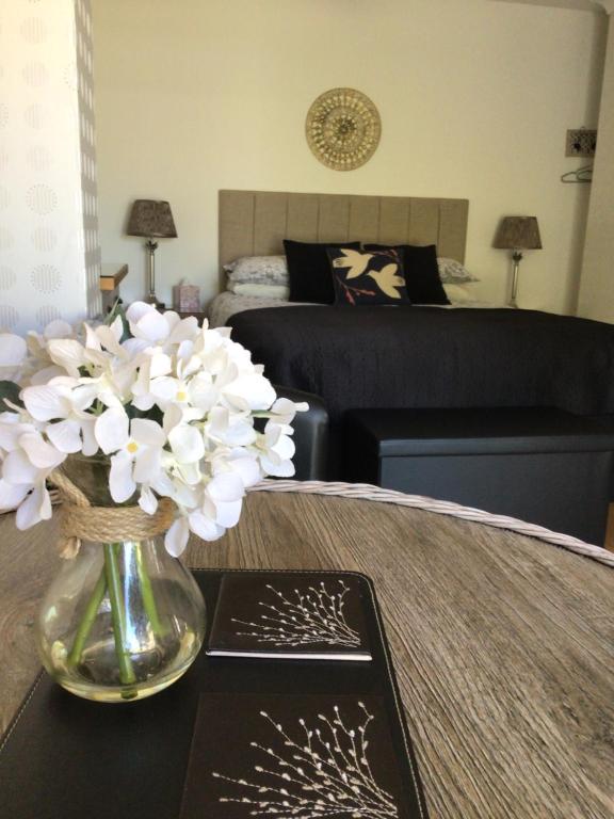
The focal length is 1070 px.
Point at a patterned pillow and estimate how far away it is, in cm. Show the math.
Location: (367, 276)
Edge pixels: (330, 268), (404, 286)
Apparent span = sqrt((404 - 330)^2 + (286 - 268)^2) = 76 px
Real span ≈ 34.7 cm
Distance from the camera = focal length * real span / apparent span = 1070 * 34.7 / 76 = 488.5 cm
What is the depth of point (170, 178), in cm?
528.7
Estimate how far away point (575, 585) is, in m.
1.40
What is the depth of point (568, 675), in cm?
121.9
